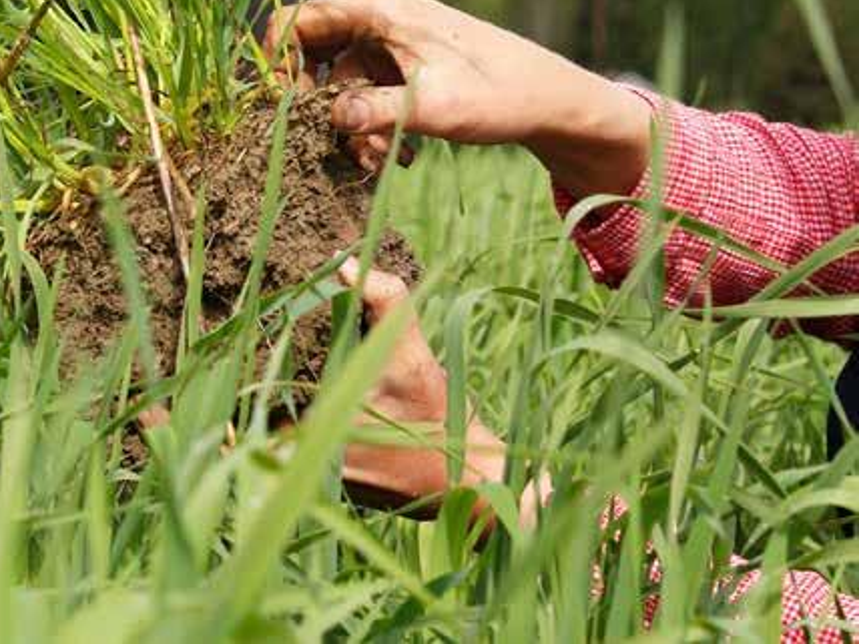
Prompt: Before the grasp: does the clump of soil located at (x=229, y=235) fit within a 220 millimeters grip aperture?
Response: yes

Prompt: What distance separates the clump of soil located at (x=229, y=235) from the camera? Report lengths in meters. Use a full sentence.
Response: From where the picture was taken, the clump of soil located at (x=229, y=235) is about 1.161 meters away.

